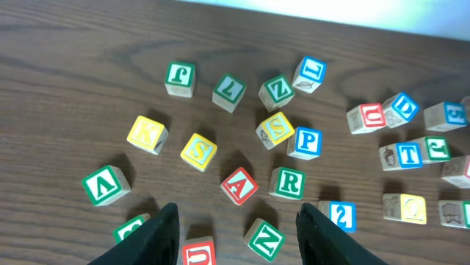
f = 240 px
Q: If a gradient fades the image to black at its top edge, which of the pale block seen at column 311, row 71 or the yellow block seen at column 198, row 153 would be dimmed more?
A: the pale block
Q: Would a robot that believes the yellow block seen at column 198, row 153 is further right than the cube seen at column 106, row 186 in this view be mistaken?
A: no
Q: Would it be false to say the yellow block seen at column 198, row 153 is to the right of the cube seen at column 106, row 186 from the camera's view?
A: no
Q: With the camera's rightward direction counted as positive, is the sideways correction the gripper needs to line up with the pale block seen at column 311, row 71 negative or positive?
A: positive
